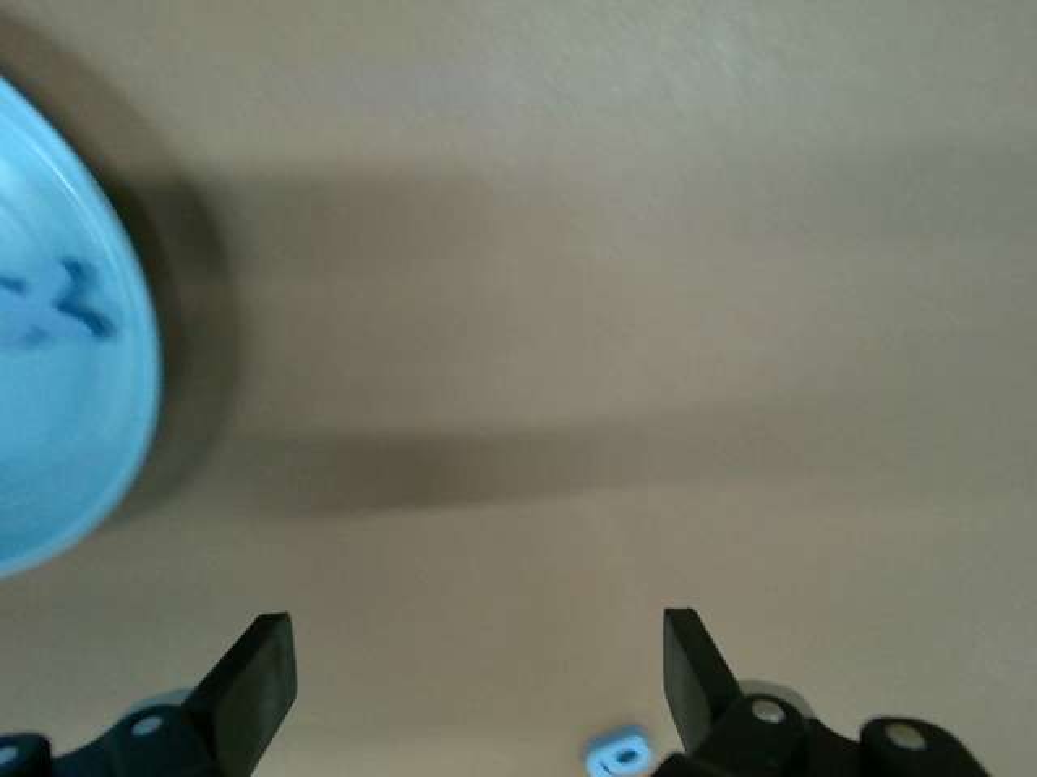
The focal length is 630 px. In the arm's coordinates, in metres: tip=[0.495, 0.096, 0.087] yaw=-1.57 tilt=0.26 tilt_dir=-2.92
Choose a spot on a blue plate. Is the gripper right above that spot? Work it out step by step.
Blue plate: at (81, 365)
Where the gripper would land: (478, 454)
Gap right in the picture ≈ -0.139 m
Gap up in the picture ≈ 0.046 m
Picture right, in the arm's axes = (cos(yaw), sin(yaw)) = (cos(-1.57), sin(-1.57)) = (0.001, -1.000)
Picture up, in the arm's axes = (-sin(yaw), cos(yaw)) = (1.000, 0.001)
Move = gap right · picture right + gap up · picture up = -0.139 · (0.001, -1.000) + 0.046 · (1.000, 0.001) = (0.046, 0.139) m
Goal = tip + move = (0.495, 0.096) + (0.046, 0.139) = (0.541, 0.235) m
Length of the move = √(0.046² + 0.139²) = 0.146 m
Lined up (within 0.02 m)? 0.146 ≥ 0.02, so no
